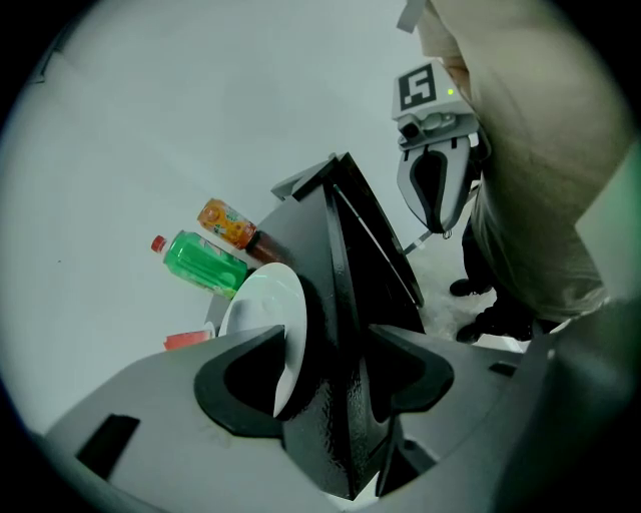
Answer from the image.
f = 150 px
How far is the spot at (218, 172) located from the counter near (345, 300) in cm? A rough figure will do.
64
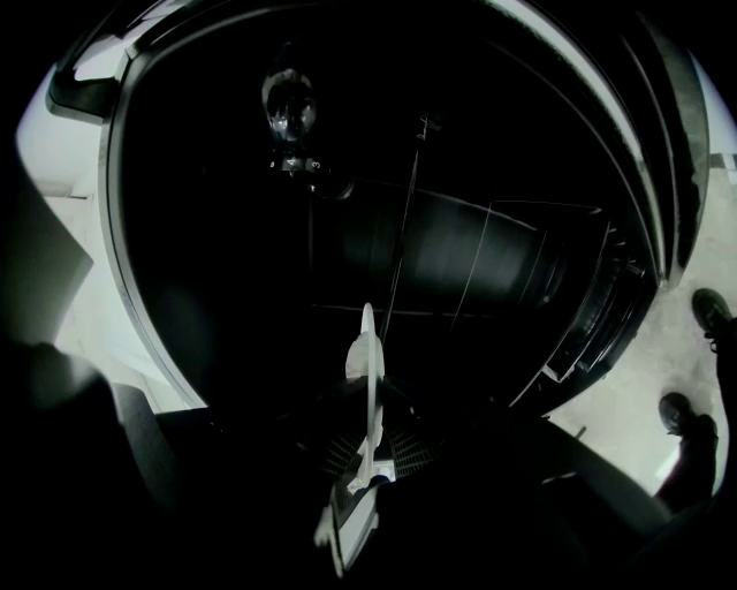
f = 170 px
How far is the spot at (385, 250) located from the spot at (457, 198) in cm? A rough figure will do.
19
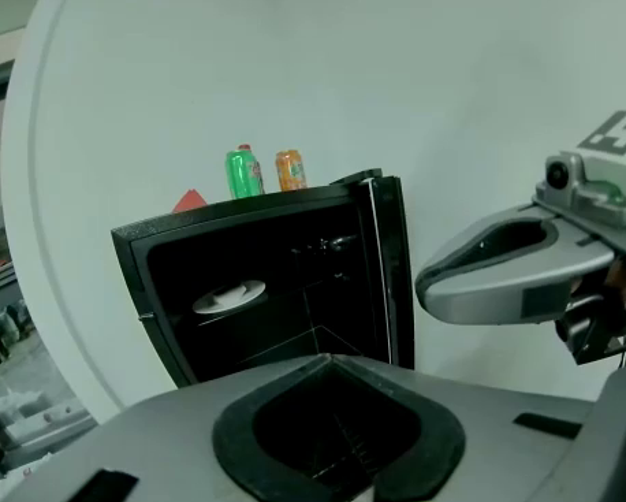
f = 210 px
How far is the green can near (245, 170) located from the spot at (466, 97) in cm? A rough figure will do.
61
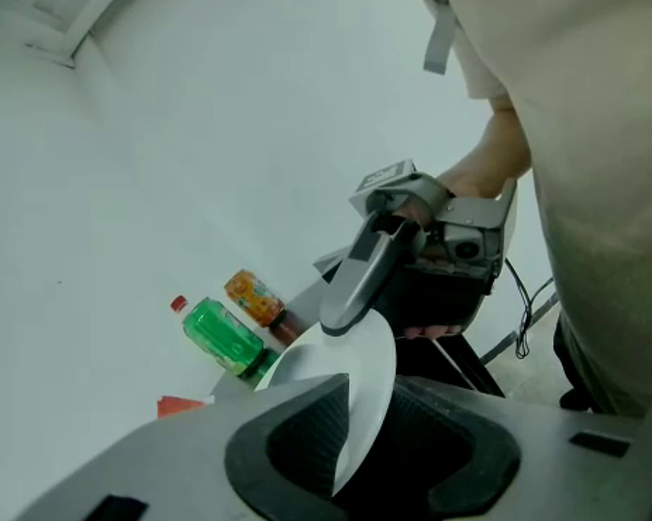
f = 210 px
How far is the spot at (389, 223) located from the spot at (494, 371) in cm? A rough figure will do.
117
